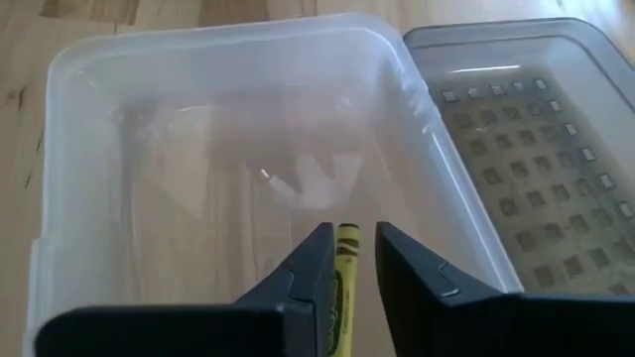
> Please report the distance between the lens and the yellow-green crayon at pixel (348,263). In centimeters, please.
The depth is 12.5 centimeters.
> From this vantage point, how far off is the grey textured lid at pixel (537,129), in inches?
It's about 7.1 inches away.
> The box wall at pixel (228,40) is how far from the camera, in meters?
Close to 0.137 meters.
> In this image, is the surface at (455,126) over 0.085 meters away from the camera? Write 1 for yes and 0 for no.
1
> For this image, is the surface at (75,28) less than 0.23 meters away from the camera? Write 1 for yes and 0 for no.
1
